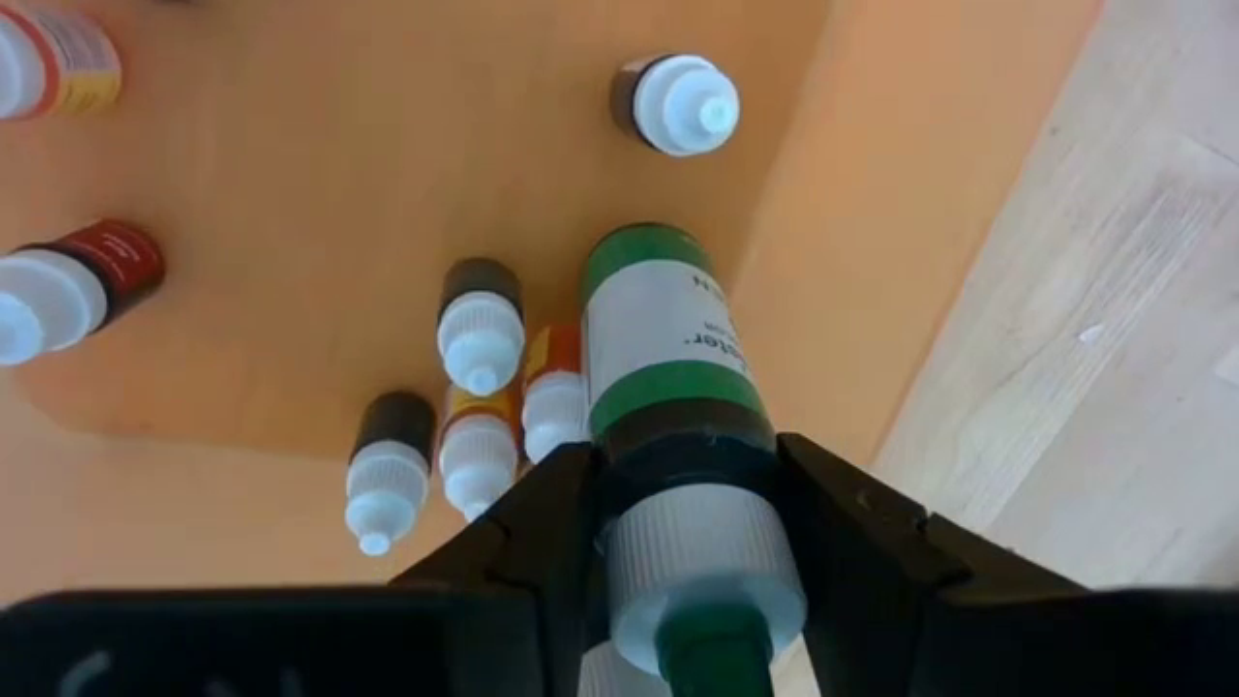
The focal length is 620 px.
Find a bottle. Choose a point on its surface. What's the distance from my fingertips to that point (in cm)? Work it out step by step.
Where the fingertips would meet: pixel (684, 456), depth ≈ 10.9 cm
Bottle: pixel (74, 279), depth ≈ 10.8 cm
Ahead = object depth − fingertip depth = 10.8 − 10.9 = -0.1 cm
Right of the fingertips ≈ -10.7 cm
Down from the fingertips ≈ -3.1 cm
Straight-line distance = √(ahead² + right² + down²) = √((-0.1)² + (-10.7)² + (-3.1)²) = 11.1 cm
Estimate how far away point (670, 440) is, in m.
0.08
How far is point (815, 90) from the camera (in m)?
0.15
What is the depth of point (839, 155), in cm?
15.9
